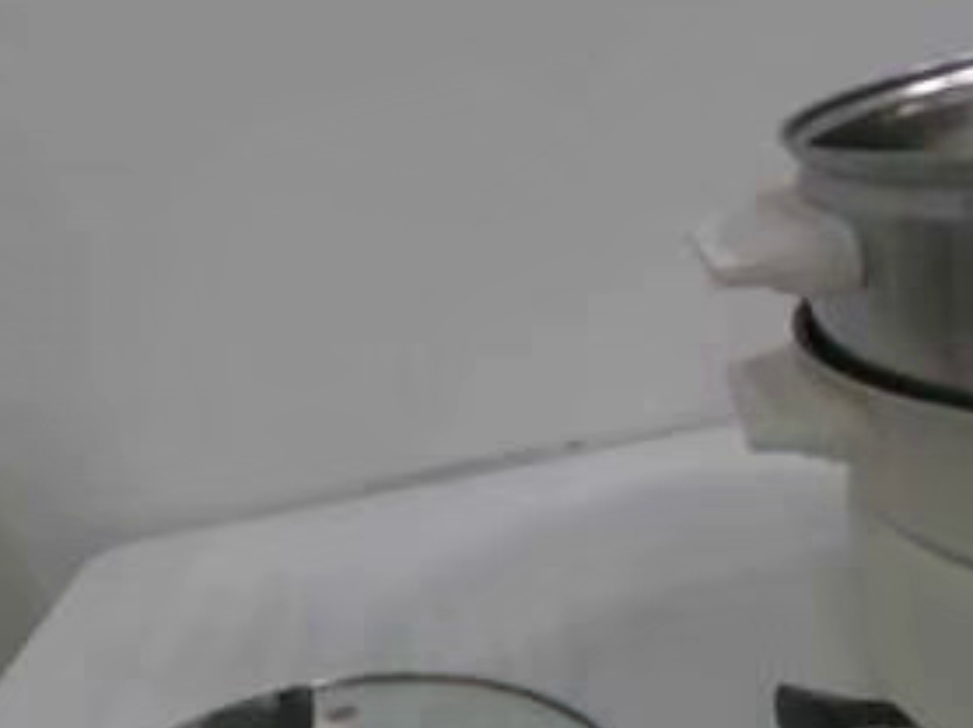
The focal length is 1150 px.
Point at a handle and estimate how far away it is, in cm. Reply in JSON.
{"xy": [768, 246], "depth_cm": 36.5}
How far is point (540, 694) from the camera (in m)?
0.505
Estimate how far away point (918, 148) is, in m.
0.475
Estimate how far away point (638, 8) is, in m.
0.674
